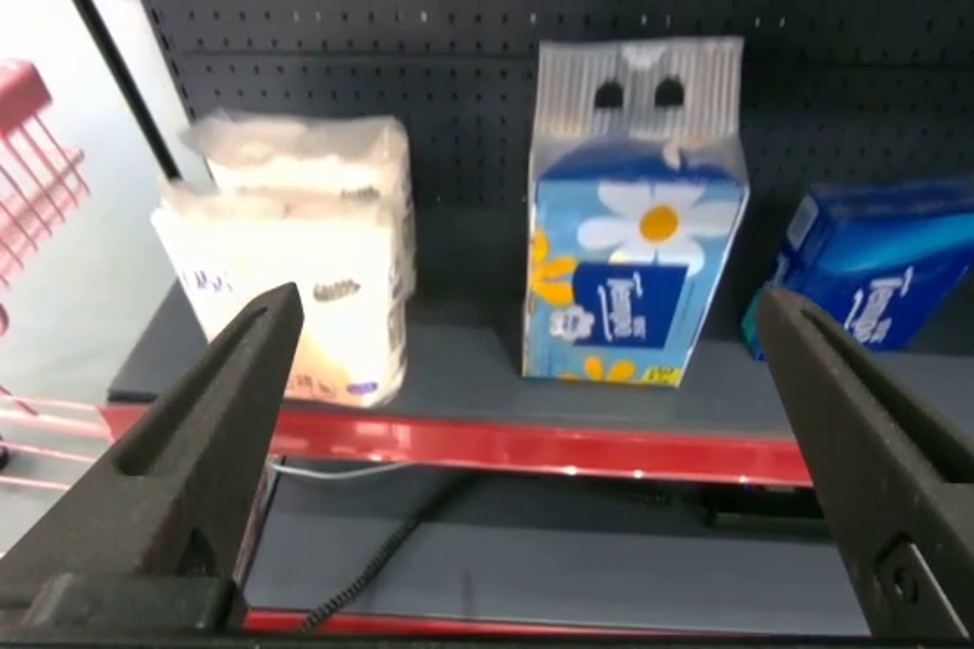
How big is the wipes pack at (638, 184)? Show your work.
True size ≈ 25.7 cm
Edges: (630, 383), (644, 43)
Apparent size = √((644 - 630)² + (383 - 43)²) = 340 px
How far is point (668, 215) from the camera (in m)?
0.38
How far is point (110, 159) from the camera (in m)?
1.58
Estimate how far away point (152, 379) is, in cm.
51.6
